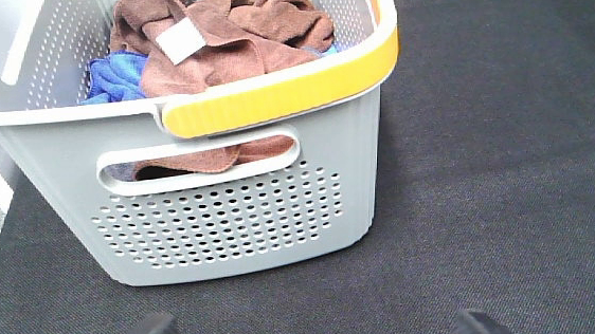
**Question:** From this photo, how wide is the small white tag in metres?
**Answer:** 0.034

**Question:** How far does the camera sit from the blue cloth in metres?
**Answer:** 0.488

**Question:** So which is further, the reddish-brown towel or the grey perforated basket?
**Answer:** reddish-brown towel

